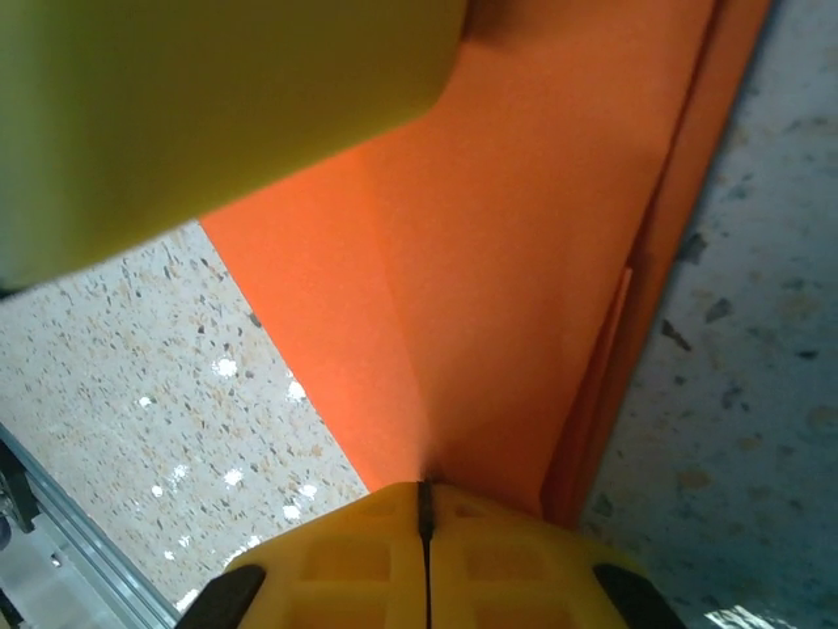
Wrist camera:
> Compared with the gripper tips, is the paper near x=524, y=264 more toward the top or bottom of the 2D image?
top
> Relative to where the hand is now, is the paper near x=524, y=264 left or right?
right
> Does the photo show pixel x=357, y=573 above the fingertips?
no
